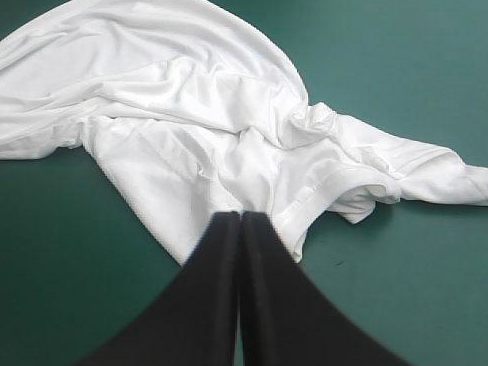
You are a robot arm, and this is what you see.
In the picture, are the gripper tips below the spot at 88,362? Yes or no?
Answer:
No.
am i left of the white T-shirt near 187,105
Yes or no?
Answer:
no
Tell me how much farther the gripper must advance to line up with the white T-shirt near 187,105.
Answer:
The white T-shirt near 187,105 is 39.6 cm ahead.
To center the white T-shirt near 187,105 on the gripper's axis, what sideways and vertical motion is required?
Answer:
Move the gripper 5.3 cm left and 10.2 cm down.
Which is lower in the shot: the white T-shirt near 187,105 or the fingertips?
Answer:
In the shot, the fingertips appear lower than the white T-shirt near 187,105.
